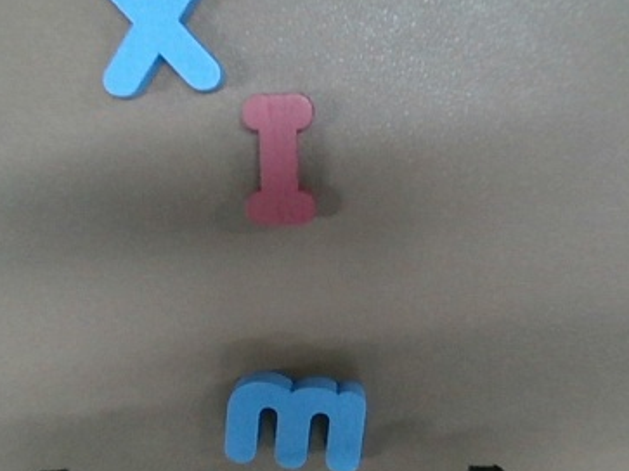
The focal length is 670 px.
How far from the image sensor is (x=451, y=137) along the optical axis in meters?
0.169

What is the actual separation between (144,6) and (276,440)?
0.114 m

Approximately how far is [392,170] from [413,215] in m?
0.013

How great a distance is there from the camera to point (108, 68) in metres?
0.162

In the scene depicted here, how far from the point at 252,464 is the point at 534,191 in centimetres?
10.7

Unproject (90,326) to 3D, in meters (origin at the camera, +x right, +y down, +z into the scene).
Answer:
(-0.060, 0.025, 0.181)

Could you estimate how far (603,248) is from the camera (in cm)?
17.3

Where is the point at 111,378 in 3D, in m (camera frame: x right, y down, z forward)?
(-0.055, 0.039, 0.183)

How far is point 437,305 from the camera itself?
17.7cm

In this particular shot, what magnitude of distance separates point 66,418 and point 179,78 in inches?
3.87

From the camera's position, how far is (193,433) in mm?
186

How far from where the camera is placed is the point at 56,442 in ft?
0.614

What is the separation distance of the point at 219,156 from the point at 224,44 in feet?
0.092

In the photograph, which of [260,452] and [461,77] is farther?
[260,452]

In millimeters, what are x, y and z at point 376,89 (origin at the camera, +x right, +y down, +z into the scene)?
(16, -37, 167)

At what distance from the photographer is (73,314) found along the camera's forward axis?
180 mm

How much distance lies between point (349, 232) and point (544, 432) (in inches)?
3.05

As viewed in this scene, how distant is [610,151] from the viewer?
0.169m

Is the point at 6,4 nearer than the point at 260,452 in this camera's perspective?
Yes

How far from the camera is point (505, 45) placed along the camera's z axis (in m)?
0.165
